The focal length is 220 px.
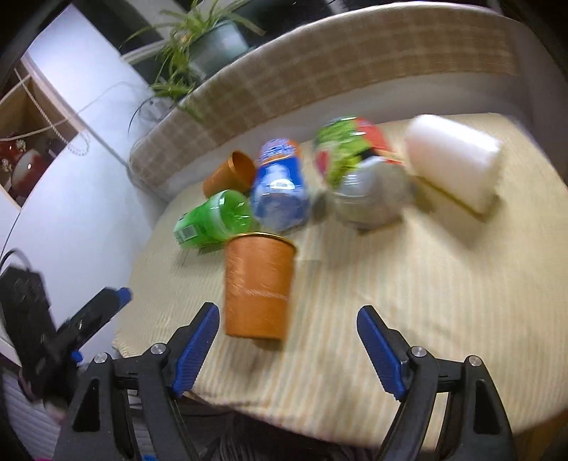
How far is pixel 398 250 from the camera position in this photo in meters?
0.180

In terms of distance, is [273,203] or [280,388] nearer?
[280,388]

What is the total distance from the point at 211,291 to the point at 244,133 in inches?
12.27

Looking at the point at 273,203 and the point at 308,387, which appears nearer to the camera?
the point at 308,387

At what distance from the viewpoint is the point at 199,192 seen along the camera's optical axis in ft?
1.579

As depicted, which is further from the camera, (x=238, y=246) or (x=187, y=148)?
(x=187, y=148)

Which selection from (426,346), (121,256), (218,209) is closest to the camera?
(426,346)

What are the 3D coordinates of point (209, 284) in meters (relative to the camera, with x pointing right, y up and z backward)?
(-0.104, -0.053, -0.282)

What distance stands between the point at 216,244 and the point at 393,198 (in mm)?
256

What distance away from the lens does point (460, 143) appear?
0.122 meters

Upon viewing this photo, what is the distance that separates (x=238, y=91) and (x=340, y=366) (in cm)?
42.0

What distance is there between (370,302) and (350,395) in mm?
79

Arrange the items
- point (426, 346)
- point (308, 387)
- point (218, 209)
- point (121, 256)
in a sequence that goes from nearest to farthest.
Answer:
point (426, 346) → point (308, 387) → point (218, 209) → point (121, 256)

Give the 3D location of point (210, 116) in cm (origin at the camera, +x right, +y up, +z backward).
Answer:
(-15.0, 25.5, -36.0)

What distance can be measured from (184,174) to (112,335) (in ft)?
1.556

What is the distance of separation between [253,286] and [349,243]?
0.341 ft

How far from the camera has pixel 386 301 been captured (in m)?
0.163

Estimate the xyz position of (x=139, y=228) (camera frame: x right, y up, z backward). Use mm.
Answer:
(-436, 52, -544)

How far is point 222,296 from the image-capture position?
25.8cm

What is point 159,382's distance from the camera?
0.170ft

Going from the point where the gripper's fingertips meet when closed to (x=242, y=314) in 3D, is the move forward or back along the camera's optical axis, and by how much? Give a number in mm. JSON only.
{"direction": "forward", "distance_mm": 33}

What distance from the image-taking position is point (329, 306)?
0.186m

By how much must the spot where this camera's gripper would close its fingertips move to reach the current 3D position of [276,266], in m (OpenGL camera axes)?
(-0.009, 0.019, -0.051)

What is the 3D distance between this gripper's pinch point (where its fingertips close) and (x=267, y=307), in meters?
0.042

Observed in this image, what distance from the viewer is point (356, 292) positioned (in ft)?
0.592

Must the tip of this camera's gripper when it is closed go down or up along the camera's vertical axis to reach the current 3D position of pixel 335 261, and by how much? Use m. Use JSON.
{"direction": "up", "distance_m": 0.021}

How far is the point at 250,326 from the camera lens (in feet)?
0.520
